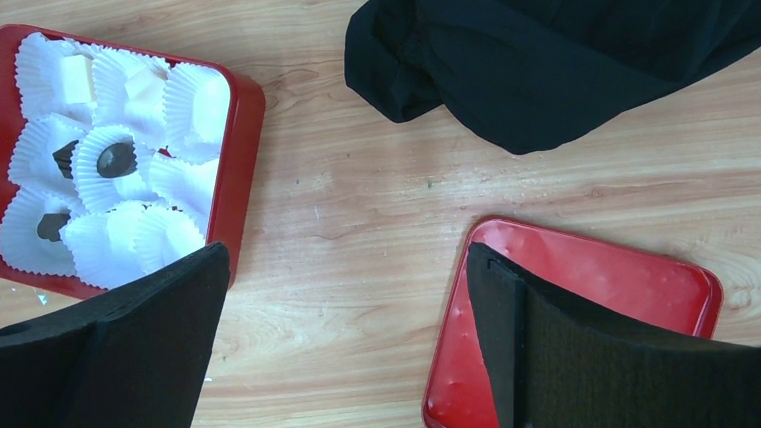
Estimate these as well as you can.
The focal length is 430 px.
Before the grasp: does the round dark chocolate located at (116,161) fit within a 40 millimetres grip aperture? Answer: yes
Check which of the red box located at (1,123) and the black cloth located at (543,43) is farther from the camera. Answer: Between the black cloth located at (543,43) and the red box located at (1,123), the one that lies farther from the camera is the red box.
Quick one: depth of the round dark chocolate located at (116,161) (millimeters)? Answer: From where the picture was taken, the round dark chocolate located at (116,161) is about 333 millimetres away.
Taking depth into account, what's the distance between the black cloth located at (543,43) and the round dark chocolate located at (116,161) (millimeters)? Answer: The segment joining the black cloth located at (543,43) and the round dark chocolate located at (116,161) has a length of 314 millimetres.
